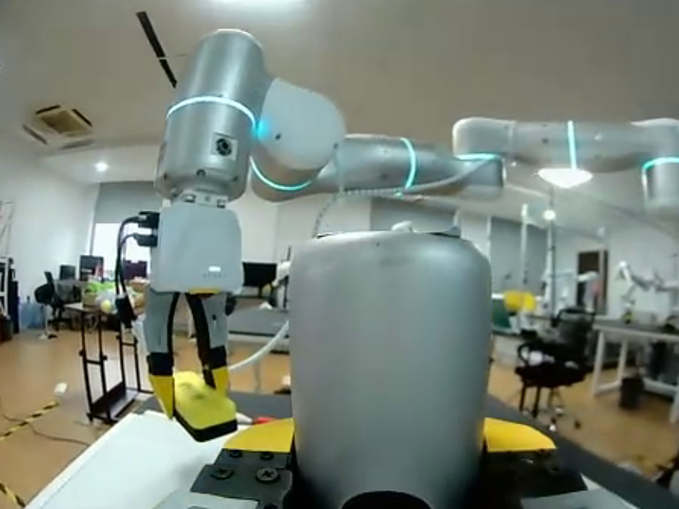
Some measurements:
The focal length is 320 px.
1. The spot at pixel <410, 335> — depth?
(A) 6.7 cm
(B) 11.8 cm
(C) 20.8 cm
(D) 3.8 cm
A
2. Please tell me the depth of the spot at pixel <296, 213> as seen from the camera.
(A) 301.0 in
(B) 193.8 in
B
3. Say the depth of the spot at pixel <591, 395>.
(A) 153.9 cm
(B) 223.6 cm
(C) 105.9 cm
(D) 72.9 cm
B
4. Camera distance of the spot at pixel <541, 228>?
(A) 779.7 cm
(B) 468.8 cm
B
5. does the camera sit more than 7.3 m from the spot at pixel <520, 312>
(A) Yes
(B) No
B
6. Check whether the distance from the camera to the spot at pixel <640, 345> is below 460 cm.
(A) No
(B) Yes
B
